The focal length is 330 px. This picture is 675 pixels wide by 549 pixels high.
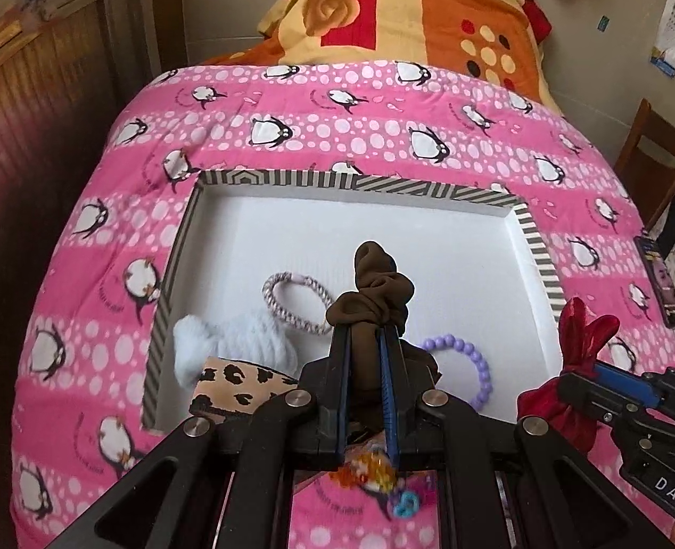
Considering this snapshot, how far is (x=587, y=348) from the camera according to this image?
0.135 meters

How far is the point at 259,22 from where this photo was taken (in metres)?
0.558

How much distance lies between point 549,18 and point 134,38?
92.0 centimetres

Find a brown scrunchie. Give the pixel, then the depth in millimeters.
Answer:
[374,290], 129 millimeters

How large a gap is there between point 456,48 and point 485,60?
0.059m

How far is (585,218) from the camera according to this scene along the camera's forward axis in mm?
356

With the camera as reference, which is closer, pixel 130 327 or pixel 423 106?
pixel 130 327

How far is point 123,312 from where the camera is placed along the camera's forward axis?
0.761 ft

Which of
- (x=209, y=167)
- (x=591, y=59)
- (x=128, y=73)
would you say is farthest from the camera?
(x=591, y=59)

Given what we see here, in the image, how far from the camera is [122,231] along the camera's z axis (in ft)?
0.878

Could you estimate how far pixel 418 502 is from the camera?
18.3 cm

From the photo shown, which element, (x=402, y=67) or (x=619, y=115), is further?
(x=619, y=115)

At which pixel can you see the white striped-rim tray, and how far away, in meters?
(382,184), 0.297 meters

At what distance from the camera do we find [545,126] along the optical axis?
422mm

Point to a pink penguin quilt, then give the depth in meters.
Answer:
(367, 123), 0.371 meters

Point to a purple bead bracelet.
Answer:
(464,362)

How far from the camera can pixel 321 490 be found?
18.9cm

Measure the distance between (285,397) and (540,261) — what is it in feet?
0.952

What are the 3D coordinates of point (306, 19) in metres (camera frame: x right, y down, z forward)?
(-0.061, -0.420, 0.425)

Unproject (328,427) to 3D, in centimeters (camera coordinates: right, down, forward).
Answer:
(-0.2, 3.5, 7.0)

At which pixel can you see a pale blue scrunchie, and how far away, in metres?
(239, 341), 0.195 metres

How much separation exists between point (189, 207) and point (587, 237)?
0.466 meters

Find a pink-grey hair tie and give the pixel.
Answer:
(295,301)
